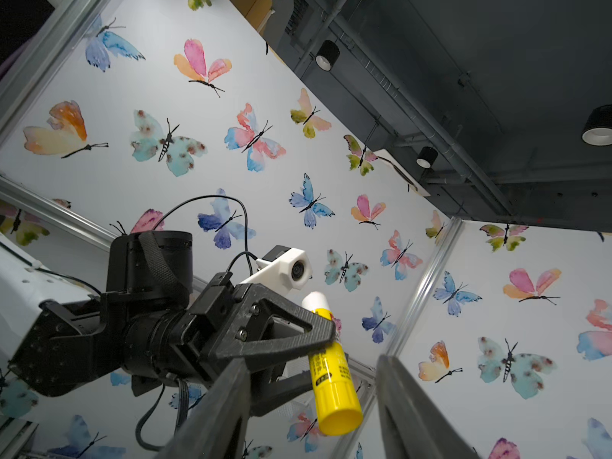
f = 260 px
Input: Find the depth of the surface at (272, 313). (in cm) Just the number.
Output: 19.2
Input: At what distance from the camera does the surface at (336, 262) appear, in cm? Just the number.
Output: 76.6
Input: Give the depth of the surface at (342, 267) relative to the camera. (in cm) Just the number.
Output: 77.2
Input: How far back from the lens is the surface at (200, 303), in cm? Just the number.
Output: 18.2
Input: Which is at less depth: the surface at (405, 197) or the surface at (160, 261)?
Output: surface at (160, 261)
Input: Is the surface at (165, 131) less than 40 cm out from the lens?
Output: no
